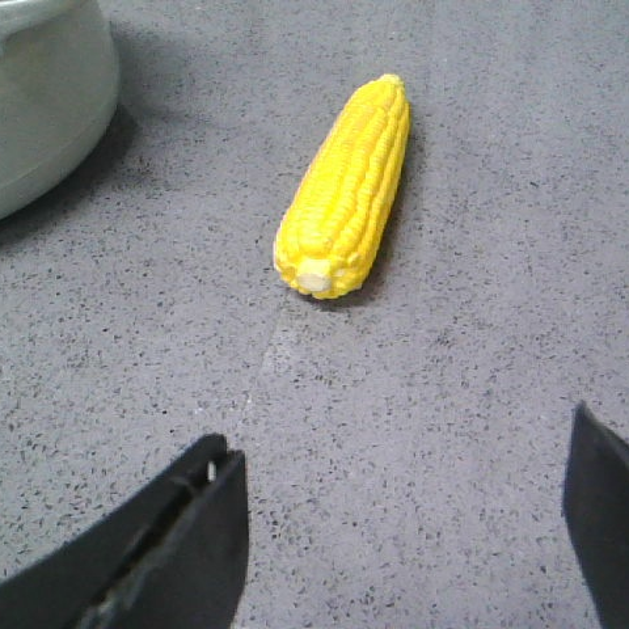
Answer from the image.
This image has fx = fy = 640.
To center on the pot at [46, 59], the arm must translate left.
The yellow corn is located 8 in from the end effector's fingertips.
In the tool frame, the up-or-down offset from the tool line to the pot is 3 in up.
